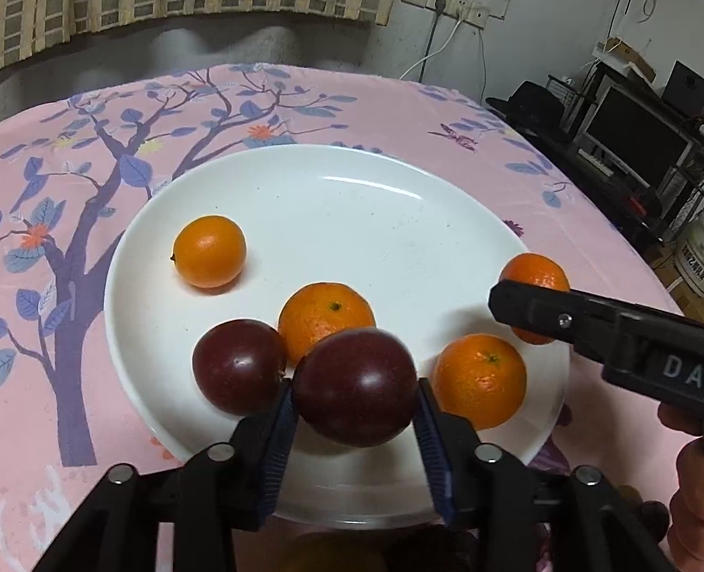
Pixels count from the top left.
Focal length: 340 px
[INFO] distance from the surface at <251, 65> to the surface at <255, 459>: 53.4 centimeters
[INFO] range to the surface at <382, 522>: 9.4 centimeters
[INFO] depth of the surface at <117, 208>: 20.9 centimeters
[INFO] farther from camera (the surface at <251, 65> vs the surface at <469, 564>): the surface at <251, 65>
